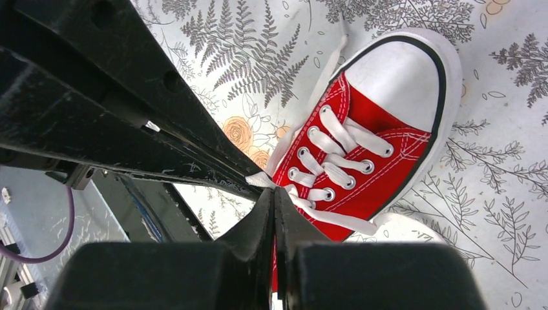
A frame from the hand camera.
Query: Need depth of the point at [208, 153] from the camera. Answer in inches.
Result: The depth is 5.0 in.
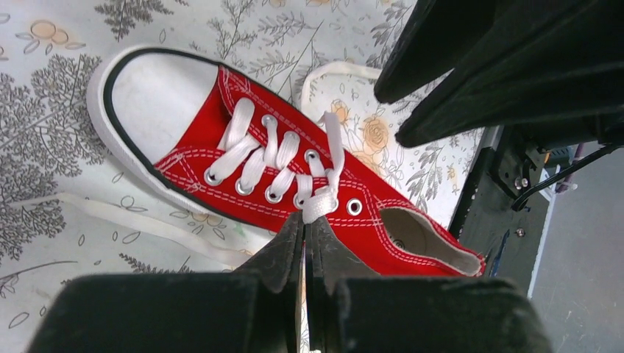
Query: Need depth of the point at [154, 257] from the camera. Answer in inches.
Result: The depth is 7.3 in.
